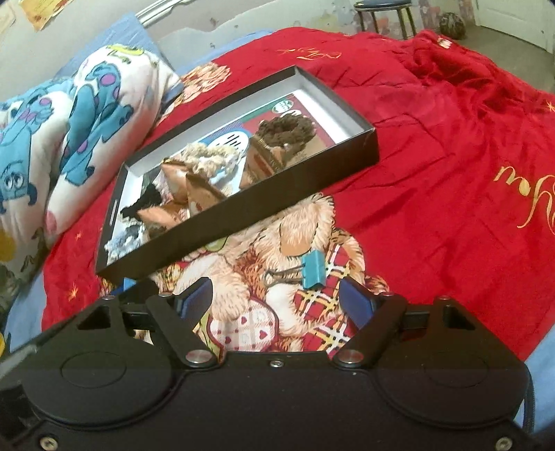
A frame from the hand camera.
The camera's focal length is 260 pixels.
Looking at this photo, what's the depth of the surface at (x=367, y=198)? [millimetres] No need to be exact.
Around 200 millimeters.
From the camera's point of view, is the surface at (x=146, y=44) more than 1500 millimeters away?
No.
How far is the red blanket at pixel (x=434, y=146) located from the surface at (x=348, y=427)? [millimetres] No need to be exact.
Around 238 millimeters.
Looking at this photo, what's the depth of the surface at (x=98, y=228)? [millimetres] No need to be exact.
Around 363 millimeters.
depth of the red blanket at pixel (x=434, y=146)
[millimetres] No need to be exact.
Around 201 millimeters.
Tell me the distance between the surface at (x=243, y=304) and the surface at (x=98, y=228). [millimetres] No need to be exact.
Around 327 millimeters.
Which lies at a shorter distance from the camera: the surface at (x=348, y=427) or the teal binder clip at pixel (x=314, y=269)?
The surface at (x=348, y=427).
